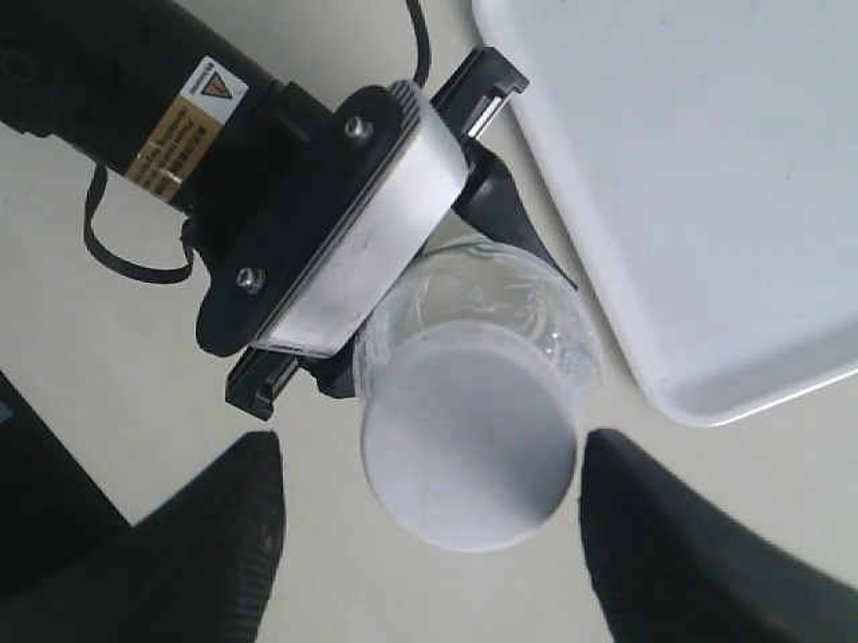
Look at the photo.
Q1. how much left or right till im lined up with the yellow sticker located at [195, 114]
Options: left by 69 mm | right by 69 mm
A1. left by 69 mm

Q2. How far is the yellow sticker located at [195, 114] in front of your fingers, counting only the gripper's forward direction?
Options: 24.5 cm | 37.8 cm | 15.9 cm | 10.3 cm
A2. 10.3 cm

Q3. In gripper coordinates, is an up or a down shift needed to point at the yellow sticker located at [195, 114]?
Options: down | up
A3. up

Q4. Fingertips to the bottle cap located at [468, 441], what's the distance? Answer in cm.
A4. 1.1 cm

